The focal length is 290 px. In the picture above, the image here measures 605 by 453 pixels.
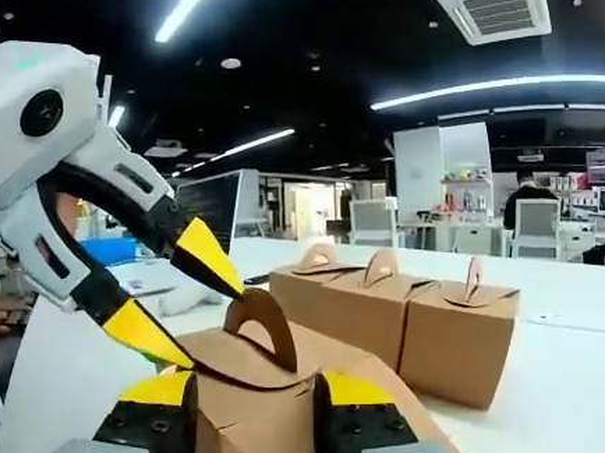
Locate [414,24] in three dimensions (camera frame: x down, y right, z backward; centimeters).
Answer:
(-184.8, 111.9, -210.9)

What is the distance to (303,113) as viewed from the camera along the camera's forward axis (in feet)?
14.356

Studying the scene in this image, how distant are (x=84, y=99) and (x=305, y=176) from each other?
528.7cm

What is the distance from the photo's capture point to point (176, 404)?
2.89 inches

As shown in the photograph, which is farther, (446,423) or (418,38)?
(418,38)

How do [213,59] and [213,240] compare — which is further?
[213,59]

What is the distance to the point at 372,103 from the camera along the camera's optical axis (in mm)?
3943

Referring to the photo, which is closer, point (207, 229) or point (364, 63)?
point (207, 229)

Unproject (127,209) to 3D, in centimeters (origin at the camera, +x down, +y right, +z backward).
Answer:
(-1.0, -9.2, -13.7)

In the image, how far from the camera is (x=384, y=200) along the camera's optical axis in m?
2.746

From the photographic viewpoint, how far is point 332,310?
289 millimetres

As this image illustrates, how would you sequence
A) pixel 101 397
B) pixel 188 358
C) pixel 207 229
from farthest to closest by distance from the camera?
pixel 101 397 → pixel 207 229 → pixel 188 358

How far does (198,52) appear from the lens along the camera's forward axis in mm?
2580

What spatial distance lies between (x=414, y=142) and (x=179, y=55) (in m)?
3.743

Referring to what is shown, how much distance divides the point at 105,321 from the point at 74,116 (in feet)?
0.327

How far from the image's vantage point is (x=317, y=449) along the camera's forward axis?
0.077 metres

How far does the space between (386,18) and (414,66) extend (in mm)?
907

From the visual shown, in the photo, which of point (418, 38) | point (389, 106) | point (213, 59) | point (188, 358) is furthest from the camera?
point (389, 106)

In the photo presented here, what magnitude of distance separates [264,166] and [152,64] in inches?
115.26

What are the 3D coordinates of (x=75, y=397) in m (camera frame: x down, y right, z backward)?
(0.155, -0.195, -0.170)

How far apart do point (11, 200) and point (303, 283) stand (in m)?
0.288

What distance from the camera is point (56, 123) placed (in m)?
0.092

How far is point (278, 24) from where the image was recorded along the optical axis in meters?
2.263
